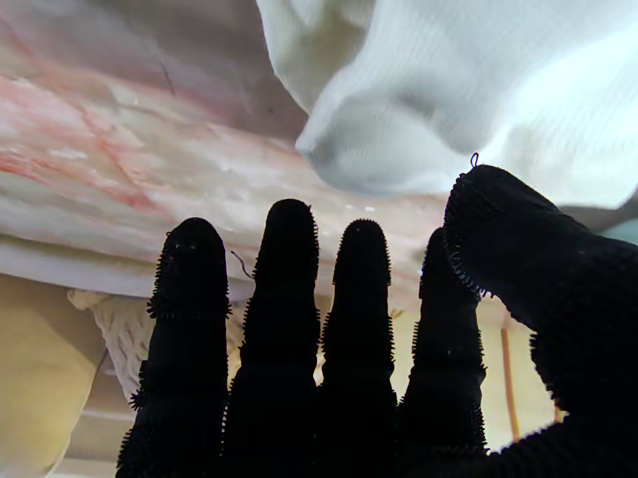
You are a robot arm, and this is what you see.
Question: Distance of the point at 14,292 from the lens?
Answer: about 44.9cm

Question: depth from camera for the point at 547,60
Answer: about 7.6cm

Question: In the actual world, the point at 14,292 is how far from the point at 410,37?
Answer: about 53.9cm

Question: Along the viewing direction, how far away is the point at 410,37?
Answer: about 7.8cm

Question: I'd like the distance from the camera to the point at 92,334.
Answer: about 45.1cm

